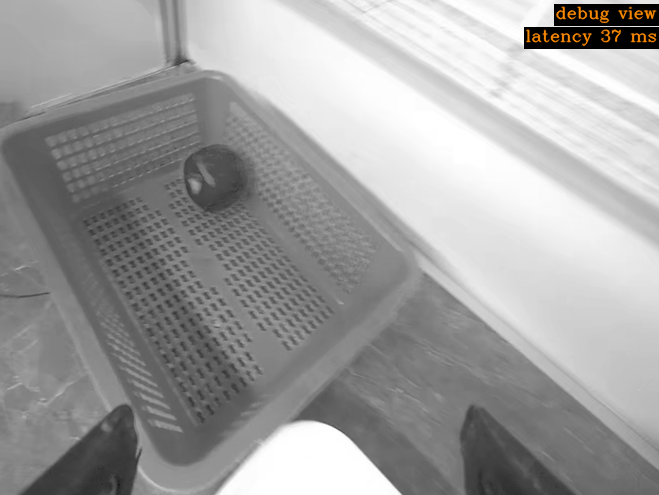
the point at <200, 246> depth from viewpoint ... 412 millimeters.
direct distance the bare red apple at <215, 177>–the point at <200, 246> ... 76 millimeters.
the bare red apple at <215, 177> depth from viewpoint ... 402 millimeters.
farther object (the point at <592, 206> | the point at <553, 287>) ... The point at <553, 287>.
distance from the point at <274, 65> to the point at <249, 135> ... 143 millimeters.
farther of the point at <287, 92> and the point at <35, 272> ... The point at <287, 92>.
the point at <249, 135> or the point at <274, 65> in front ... The point at <249, 135>.
